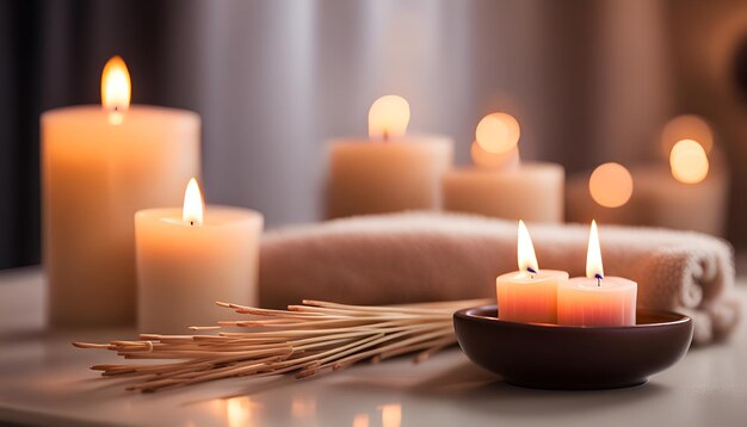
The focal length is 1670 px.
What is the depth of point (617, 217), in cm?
135.3
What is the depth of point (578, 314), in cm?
84.4
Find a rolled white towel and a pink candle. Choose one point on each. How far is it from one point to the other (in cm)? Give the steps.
Rolled white towel: pixel (486, 255), depth ≈ 99.2 cm
Pink candle: pixel (597, 295), depth ≈ 84.1 cm
Gap across the image ≈ 4.9 cm
Depth gap = 99.2 - 84.1 = 15.1 cm
Total distance = √(gap across the image² + depth gap²) = √(4.9² + 15.1²) = 15.9 cm
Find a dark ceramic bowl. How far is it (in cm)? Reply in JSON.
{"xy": [573, 348], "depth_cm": 82.5}
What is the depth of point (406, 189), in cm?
118.2
